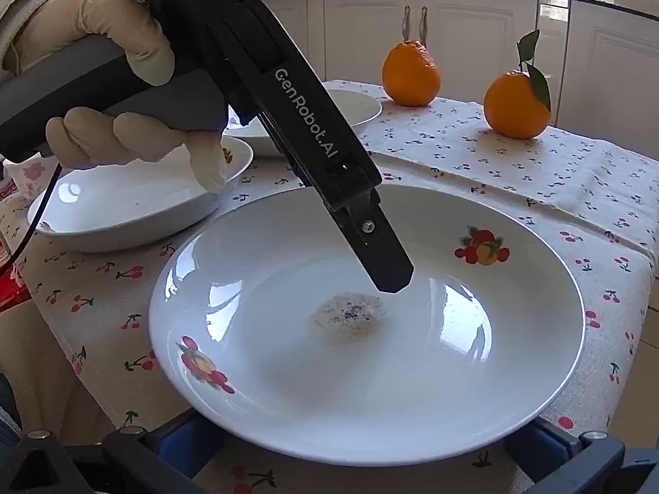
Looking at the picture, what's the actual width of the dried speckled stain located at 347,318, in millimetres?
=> 33 millimetres.
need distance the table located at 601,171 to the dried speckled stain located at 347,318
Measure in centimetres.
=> 35.6 centimetres.
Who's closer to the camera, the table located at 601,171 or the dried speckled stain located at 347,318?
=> The dried speckled stain.
